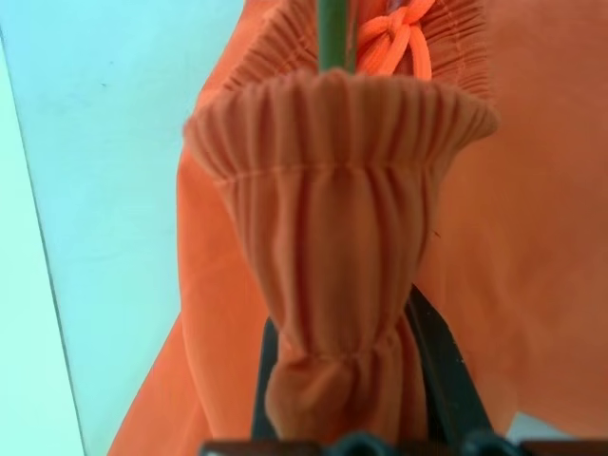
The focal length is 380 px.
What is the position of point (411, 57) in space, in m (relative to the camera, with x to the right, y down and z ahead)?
(0.029, -0.046, 0.100)

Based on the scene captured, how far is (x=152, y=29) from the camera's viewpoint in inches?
9.98

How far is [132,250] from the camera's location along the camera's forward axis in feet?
0.730

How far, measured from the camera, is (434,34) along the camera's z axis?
10.4 cm

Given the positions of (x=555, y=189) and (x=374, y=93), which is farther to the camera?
(x=555, y=189)

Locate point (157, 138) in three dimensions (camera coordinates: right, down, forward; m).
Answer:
(-0.092, -0.056, 0.234)

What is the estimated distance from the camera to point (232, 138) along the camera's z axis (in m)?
0.065

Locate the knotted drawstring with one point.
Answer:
(399, 34)

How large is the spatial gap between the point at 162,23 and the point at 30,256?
0.181m

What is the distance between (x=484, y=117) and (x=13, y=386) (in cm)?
29.6

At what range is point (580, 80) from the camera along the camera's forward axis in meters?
0.137

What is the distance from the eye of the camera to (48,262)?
0.242m

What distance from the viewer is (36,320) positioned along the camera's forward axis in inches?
9.30

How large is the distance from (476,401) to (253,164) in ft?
0.180

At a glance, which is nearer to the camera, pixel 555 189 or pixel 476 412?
pixel 476 412

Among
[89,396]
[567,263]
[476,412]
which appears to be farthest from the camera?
[89,396]

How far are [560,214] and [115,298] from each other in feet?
0.745

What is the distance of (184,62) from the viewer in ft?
0.785
